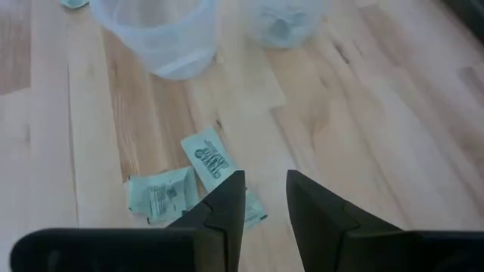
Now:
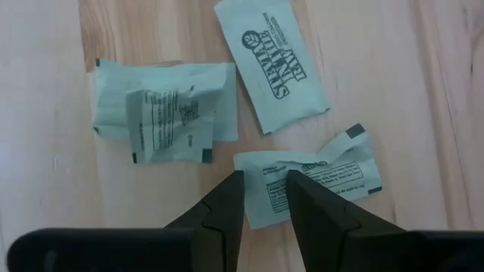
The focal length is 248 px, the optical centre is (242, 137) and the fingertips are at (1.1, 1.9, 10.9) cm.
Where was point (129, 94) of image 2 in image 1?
[144, 189]
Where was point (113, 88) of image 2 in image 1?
[137, 188]
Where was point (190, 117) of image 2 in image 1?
[172, 195]
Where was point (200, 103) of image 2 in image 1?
[175, 187]
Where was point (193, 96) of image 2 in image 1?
[171, 184]
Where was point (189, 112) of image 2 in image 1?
[171, 192]
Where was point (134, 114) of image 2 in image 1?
[146, 197]
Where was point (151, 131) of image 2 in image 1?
[155, 205]
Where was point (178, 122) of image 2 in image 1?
[167, 198]
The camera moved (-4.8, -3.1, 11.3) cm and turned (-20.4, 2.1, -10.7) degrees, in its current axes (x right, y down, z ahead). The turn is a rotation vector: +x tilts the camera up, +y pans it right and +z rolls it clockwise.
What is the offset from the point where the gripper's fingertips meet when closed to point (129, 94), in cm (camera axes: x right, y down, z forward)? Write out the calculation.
In image 1: (144, 189)
Lens distortion: small, but there's too little parallax to triangulate reliably
Depth ≈ 9.9 cm
Right of the camera = (x - centre x) * depth / focal length = (129 - 242) * 9.9 / 248 = -4.5 cm
Down from the camera = (y - centre y) * depth / focal length = (94 - 137) * 9.9 / 248 = -1.7 cm
From the fingertips = (right, down, depth) - fingertips = (-4.5, -1.7, 9.9) - (1.1, 1.9, 10.9) = (-5.6, -3.6, -1.0) cm
Between the fingers? no
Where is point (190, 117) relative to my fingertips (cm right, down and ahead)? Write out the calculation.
In image 1: (172, 195)
Lens distortion: small
Without the rotation = (172, 195) rotated by (20.4, -2.1, 10.7) degrees = (161, 91)
Shift in x = 161 - 190 = -29 px
Pixels from centre = 161 - 242 = -81 px
Depth = (focal length * move right - pixels from centre * move ahead) / shift = (248 * (-4.8) - (-81) * 11.3) / (-29) = (-1190.4 - (-915.3)) / (-29) = -275.1 / (-29) = 9.5 cm
Right of the camera = (x - centre x) * depth / focal length = (190 - 242) * 9.5 / 248 = -2.0 cm
Down from the camera = (y - centre y) * depth / focal length = (117 - 137) * 9.5 / 248 = -0.8 cm
From the fingertips = (right, down, depth) - fingertips = (-2.0, -0.8, 9.5) - (1.1, 1.9, 10.9) = (-3.1, -2.7, -1.4) cm
Between the fingers? no
